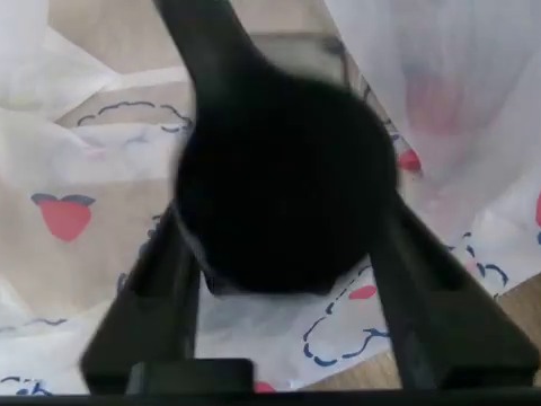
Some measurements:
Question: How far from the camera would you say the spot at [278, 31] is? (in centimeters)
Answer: 19.4 centimeters

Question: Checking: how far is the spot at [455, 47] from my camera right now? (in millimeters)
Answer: 167 millimeters

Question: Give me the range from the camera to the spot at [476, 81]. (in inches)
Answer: 6.1 inches

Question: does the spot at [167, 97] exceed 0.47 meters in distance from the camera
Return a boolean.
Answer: false

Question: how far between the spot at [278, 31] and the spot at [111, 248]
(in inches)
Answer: 5.5 inches

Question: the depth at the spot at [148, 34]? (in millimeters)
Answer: 195 millimeters

